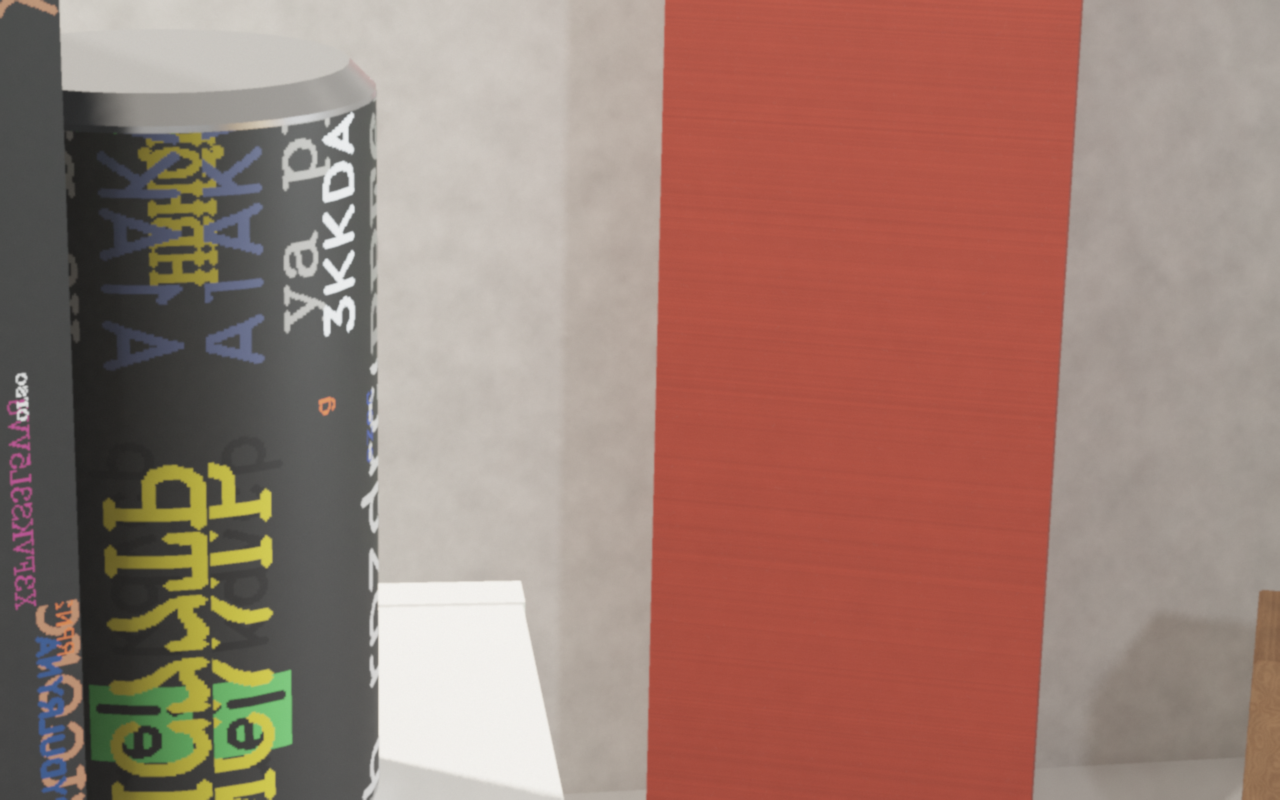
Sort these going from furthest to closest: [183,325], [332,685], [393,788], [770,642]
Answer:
[770,642] → [393,788] → [332,685] → [183,325]

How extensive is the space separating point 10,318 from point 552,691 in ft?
10.770

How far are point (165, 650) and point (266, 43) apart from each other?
9.7 centimetres

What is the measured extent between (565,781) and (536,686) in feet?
10.423

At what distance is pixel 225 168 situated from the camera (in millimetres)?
414

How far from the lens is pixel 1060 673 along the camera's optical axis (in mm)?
3757

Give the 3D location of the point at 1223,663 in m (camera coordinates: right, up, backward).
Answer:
(0.759, -0.343, -3.795)

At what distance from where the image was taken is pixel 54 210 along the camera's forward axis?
0.376 m

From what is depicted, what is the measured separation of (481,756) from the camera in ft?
1.627

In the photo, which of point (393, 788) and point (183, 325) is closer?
point (183, 325)

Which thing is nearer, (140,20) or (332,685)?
(332,685)

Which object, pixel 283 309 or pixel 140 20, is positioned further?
pixel 140 20

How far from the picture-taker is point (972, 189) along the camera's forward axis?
3.022 metres

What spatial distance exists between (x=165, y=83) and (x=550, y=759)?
141 mm

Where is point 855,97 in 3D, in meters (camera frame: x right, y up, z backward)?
(0.223, 0.313, -3.023)

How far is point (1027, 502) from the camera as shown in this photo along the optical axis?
3099 mm

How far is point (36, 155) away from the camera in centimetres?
37.2

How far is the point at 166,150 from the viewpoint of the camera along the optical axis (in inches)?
16.17

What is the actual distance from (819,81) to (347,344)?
8.595ft

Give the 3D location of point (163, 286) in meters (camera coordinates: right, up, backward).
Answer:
(-0.068, 0.016, -0.416)

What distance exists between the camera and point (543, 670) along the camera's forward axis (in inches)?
142.80

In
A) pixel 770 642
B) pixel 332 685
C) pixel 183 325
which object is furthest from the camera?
pixel 770 642

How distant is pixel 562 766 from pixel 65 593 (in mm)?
3307
